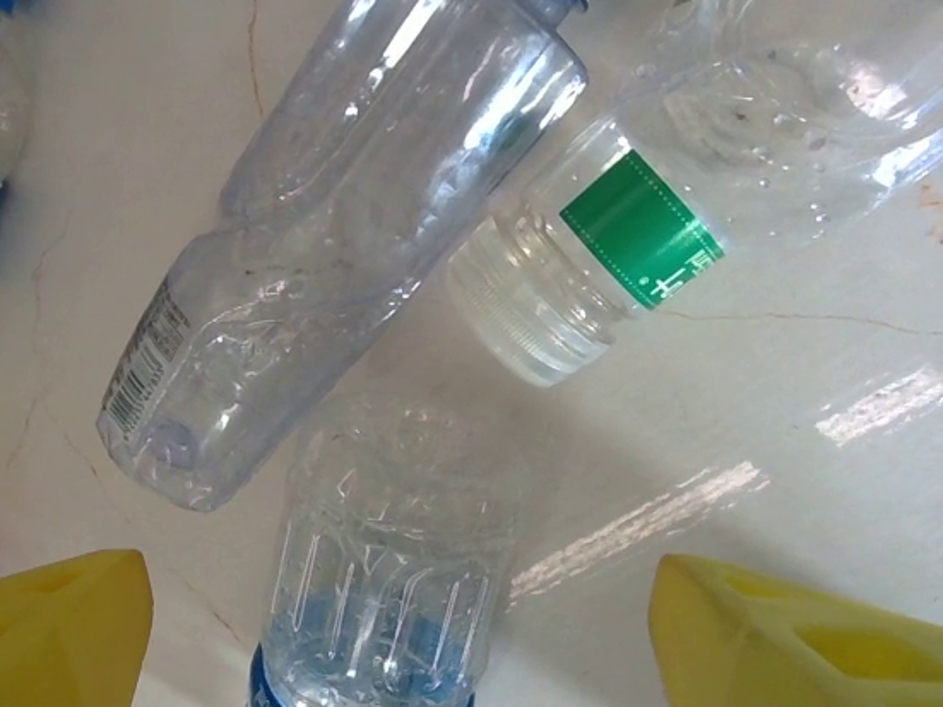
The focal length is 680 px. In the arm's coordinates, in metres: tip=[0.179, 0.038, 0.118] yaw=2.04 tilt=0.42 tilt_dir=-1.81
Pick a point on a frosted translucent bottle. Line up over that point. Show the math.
Frosted translucent bottle: pixel (777, 113)
Spot straight below the gripper: (520, 394)
Offset right in the picture ≈ 0.049 m
Offset up in the picture ≈ 0.068 m
Picture right, in the arm's axes = (cos(yaw), sin(yaw)) = (cos(2.04), sin(2.04)) = (-0.452, 0.892)
Picture up, in the arm's axes = (-sin(yaw), cos(yaw)) = (-0.892, -0.452)
Move = offset right × picture right + offset up × picture up = 0.049 × (-0.452, 0.892) + 0.068 × (-0.892, -0.452) = (-0.083, 0.013) m
New position = tip + move = (0.179, 0.038) + (-0.083, 0.013) = (0.096, 0.051) m
Distance to move = √((-0.083)² + 0.013²) = 0.084 m
Lined up before the move (within 0.02 m)? 0.084 ≥ 0.02, so no
